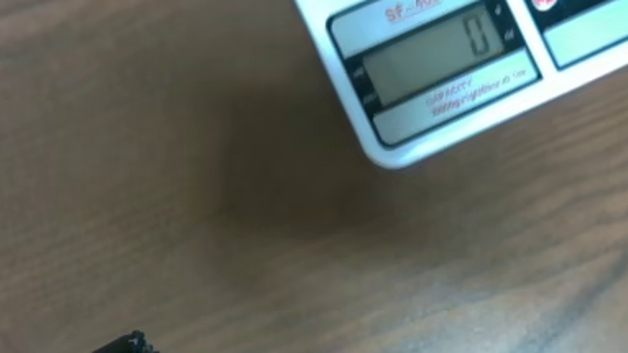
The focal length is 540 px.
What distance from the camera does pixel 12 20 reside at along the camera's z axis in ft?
0.815

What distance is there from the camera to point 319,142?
218mm

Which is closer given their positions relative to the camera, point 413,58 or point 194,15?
point 413,58

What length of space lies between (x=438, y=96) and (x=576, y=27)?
60 millimetres

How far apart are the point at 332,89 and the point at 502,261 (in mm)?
97

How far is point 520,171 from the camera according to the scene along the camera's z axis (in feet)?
0.665

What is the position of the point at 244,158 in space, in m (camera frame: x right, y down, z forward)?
(-0.027, -0.007, 0.222)

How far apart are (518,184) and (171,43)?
15.4cm

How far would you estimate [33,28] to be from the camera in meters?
0.246

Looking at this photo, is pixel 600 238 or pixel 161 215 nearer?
pixel 600 238

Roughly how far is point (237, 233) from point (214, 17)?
0.301 ft

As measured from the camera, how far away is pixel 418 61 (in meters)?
0.199

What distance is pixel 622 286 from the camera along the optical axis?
0.189m

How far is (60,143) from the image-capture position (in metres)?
0.236

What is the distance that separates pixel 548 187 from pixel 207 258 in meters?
0.137

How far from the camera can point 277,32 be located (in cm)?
22.9

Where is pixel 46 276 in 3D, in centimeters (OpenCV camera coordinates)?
(-10.4, 4.0, 22.8)

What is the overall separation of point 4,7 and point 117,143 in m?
0.080

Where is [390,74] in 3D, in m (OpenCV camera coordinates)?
(0.029, -0.038, 0.200)

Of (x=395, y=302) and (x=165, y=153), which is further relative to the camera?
(x=165, y=153)

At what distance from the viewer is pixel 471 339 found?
19.7cm
